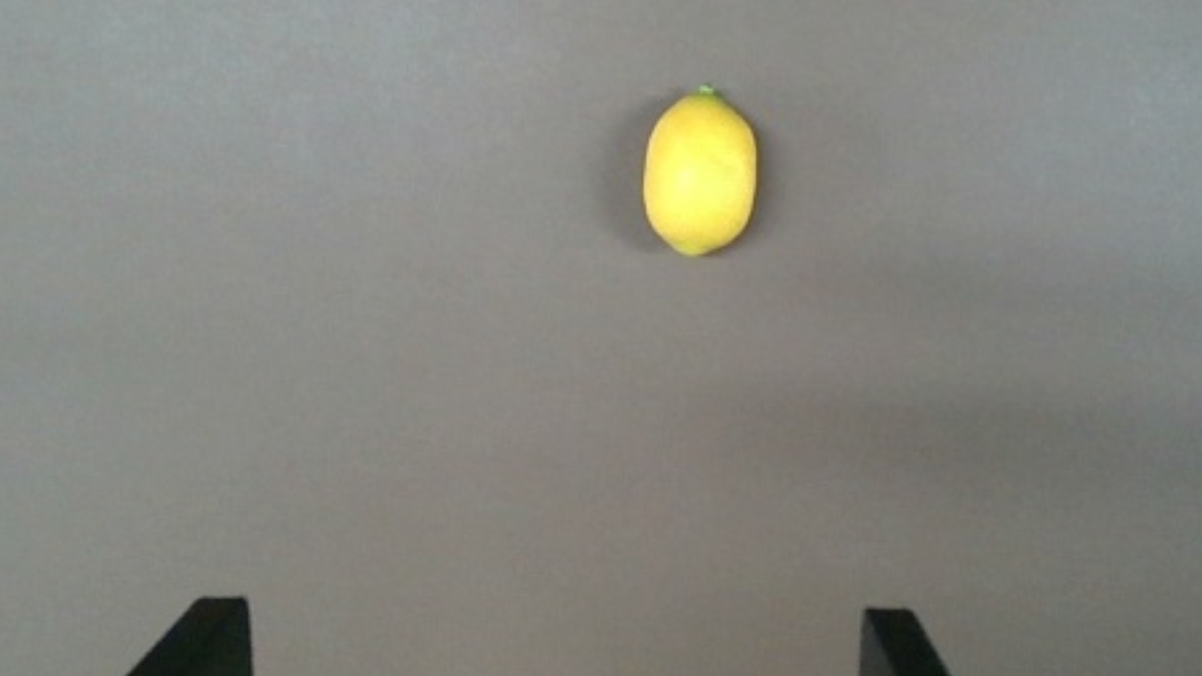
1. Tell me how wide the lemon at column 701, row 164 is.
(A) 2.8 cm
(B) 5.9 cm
(B) 5.9 cm
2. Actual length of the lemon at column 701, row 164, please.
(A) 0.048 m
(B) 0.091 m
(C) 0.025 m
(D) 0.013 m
(B) 0.091 m
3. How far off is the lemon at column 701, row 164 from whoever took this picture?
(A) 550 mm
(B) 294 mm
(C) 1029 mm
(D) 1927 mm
(A) 550 mm
